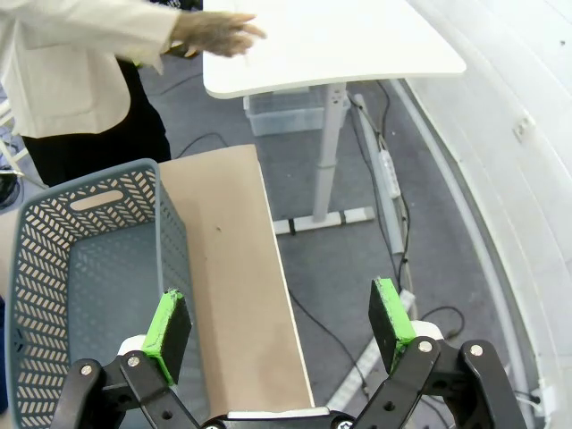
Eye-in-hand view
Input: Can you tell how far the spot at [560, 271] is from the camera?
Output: approx. 876 mm
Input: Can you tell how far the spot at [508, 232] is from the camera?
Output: approx. 1179 mm
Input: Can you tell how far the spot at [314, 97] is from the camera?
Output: approx. 1654 mm
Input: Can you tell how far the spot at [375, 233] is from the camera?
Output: approx. 1397 mm
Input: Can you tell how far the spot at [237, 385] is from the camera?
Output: approx. 354 mm
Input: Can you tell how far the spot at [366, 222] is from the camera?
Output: approx. 1422 mm
